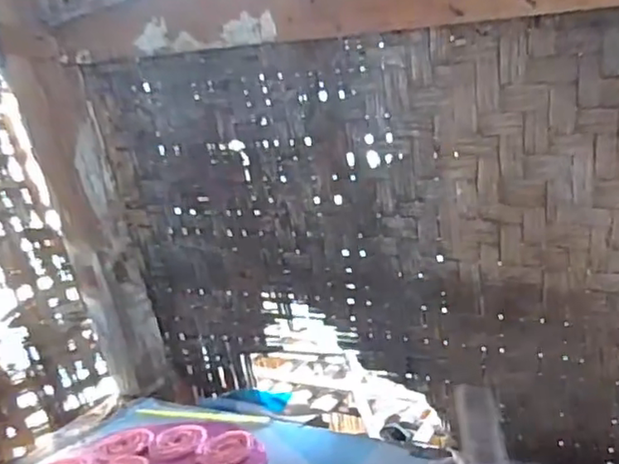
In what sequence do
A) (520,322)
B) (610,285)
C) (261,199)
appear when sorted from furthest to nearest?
(261,199) → (520,322) → (610,285)

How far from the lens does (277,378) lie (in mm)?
1379

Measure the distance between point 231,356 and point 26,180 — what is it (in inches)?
19.69

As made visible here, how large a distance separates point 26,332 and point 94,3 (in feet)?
1.978

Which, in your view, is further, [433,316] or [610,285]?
[433,316]

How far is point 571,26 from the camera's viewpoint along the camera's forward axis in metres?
0.767

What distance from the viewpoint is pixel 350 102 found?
968 millimetres

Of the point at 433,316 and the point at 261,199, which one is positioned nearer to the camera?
the point at 433,316

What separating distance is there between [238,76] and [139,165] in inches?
11.78

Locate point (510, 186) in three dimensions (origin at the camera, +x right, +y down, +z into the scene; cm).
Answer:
(29.5, -6.5, 85.7)

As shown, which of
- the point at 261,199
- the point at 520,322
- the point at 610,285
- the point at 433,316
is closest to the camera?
the point at 610,285

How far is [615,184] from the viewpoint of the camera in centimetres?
76.8

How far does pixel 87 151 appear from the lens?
4.031 ft

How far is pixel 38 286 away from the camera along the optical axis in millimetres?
1264

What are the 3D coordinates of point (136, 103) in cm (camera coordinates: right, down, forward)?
(-28.9, -21.4, 118.3)

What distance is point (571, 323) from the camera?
854mm

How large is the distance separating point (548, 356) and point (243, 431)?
0.502m

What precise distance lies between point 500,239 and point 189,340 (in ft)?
2.459

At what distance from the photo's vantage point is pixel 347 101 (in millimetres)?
971

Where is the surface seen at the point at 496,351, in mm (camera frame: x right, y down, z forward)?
(314, 198, 946)

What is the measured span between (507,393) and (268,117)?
2.016 feet

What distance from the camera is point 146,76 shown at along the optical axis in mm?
1147

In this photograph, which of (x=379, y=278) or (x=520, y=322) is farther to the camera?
(x=379, y=278)
